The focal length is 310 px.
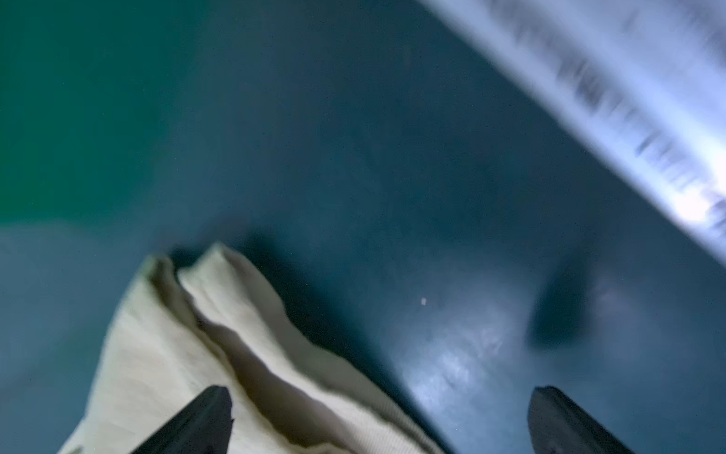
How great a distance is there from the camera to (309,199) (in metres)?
0.13

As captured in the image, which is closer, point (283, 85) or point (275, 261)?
point (283, 85)

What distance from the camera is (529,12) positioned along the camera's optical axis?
9.1 centimetres

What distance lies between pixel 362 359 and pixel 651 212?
115 millimetres

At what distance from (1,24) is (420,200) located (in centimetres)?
22.6

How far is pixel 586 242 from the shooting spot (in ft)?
0.33

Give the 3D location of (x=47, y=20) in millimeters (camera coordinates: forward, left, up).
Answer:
(150, 149, 91)

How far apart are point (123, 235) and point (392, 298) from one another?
0.15 m

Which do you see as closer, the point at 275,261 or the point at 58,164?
the point at 275,261

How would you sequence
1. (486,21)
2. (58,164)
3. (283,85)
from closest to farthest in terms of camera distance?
1. (486,21)
2. (283,85)
3. (58,164)

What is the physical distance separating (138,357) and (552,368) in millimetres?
188

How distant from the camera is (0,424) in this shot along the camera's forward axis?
279 millimetres

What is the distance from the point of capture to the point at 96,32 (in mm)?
143

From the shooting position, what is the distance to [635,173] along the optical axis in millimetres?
92

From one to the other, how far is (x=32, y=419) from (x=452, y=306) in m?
0.36

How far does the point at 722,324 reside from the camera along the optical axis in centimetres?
9.4

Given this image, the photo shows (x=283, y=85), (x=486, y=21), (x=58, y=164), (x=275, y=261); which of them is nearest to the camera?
(x=486, y=21)

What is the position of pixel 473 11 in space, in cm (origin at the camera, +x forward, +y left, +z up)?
(9.6, -3.4, 6.1)

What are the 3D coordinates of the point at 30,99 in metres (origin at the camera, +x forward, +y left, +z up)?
(0.167, 0.176, 0.062)

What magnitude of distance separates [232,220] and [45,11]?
12.9 centimetres

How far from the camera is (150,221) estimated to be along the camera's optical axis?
0.524ft

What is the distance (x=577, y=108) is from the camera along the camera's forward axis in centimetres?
9.3
